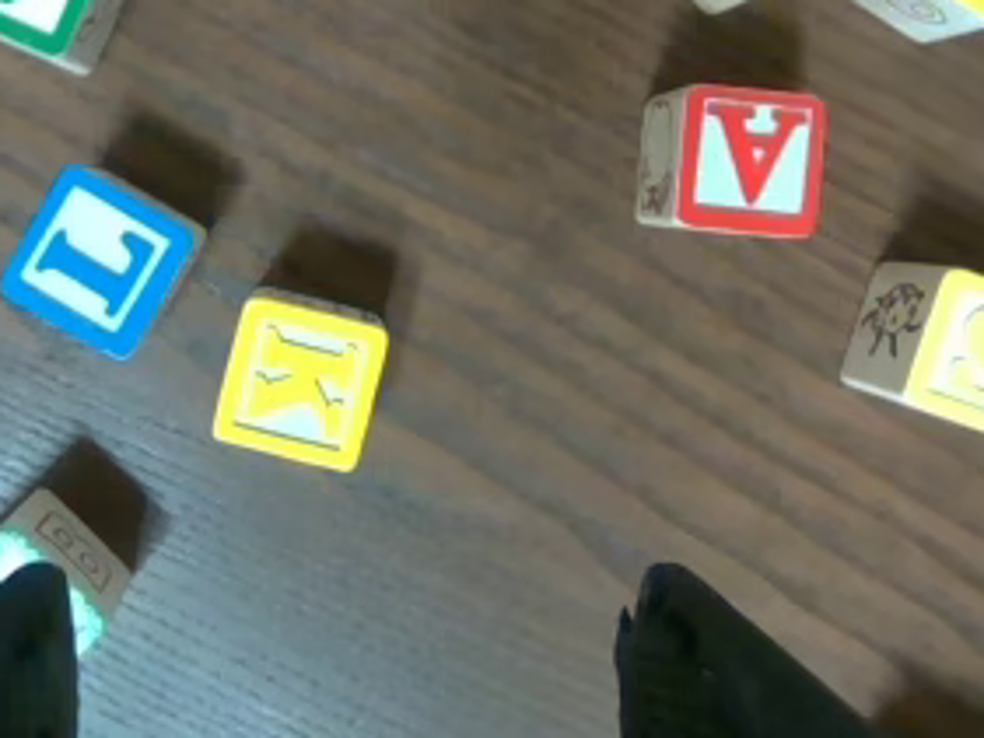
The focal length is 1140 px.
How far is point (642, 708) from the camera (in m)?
0.09
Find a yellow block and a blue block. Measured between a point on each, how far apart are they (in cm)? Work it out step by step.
Yellow block: pixel (306, 365), depth: about 22.8 cm
Blue block: pixel (103, 257), depth: about 22.7 cm
Offset across the image: about 4.6 cm
Depth offset = 22.8 - 22.7 = 0.1 cm
Total distance = sqrt(offset across the image^2 + depth offset^2) = sqrt(4.6^2 + 0.1^2) = 4.6 cm
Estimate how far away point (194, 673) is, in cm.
26.0
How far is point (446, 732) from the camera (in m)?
0.26
